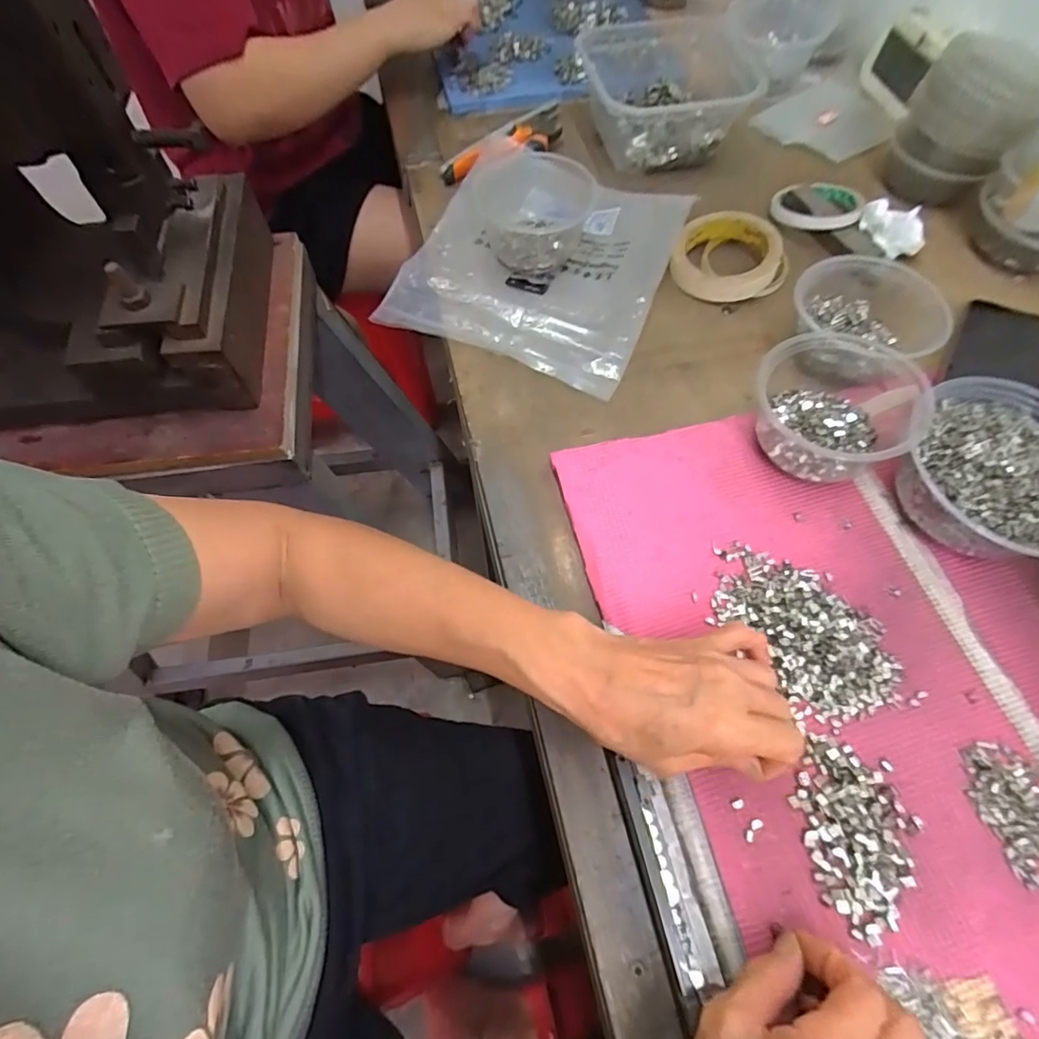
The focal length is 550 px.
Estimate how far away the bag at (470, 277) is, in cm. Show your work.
Endpoints: (405, 262), (637, 343)
Actual span ≈ 24.1 cm
Apparent span = √((637 − 405)² + (343 − 262)²) = 246 px
Depth = focal length × actual span ÷ apparent span = 550 × 24.1 ÷ 246 = 53.9 cm
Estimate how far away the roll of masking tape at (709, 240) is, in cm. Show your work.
Endpoints: (669, 262), (787, 262)
Actual span ≈ 11.5 cm
Apparent span = 787 − 669 = 118 px
Depth = focal length × actual span ÷ apparent span = 550 × 11.5 ÷ 118 = 53.6 cm
